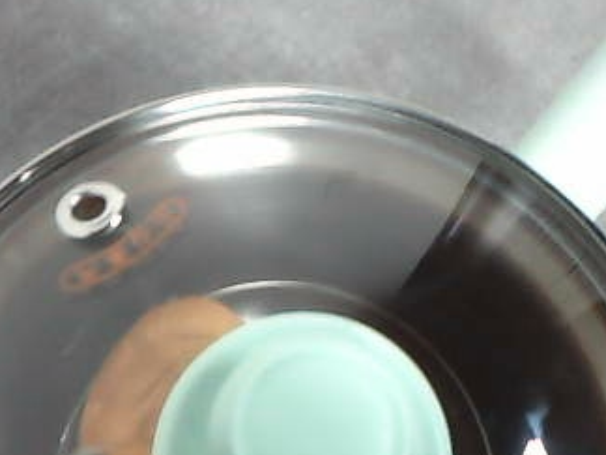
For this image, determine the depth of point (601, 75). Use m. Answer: 0.227 meters
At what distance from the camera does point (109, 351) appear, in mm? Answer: 174 millimeters
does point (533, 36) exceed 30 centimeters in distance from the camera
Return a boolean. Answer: true
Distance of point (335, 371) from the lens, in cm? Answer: 12.3 centimeters
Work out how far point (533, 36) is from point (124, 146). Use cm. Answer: 24.4 centimeters
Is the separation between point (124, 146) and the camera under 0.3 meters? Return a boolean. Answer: true
